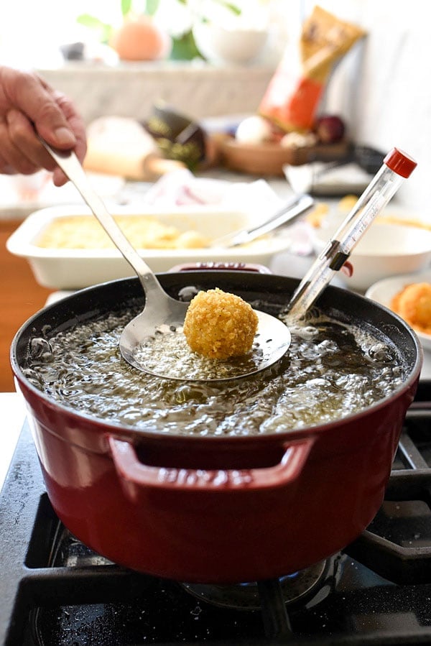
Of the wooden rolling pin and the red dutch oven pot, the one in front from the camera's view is the red dutch oven pot.
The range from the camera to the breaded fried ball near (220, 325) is 25 in.
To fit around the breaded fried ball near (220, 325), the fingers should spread 2 in.
